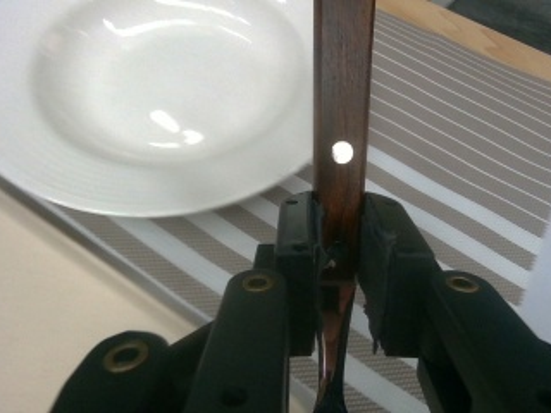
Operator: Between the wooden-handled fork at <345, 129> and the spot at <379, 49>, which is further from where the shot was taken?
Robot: The spot at <379, 49>.
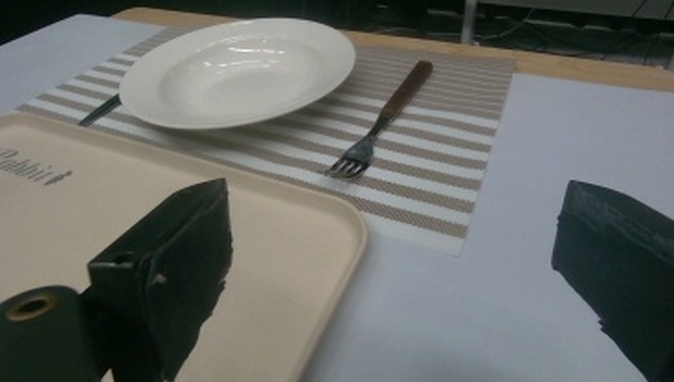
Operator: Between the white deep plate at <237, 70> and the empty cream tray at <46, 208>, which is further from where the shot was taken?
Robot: The white deep plate.
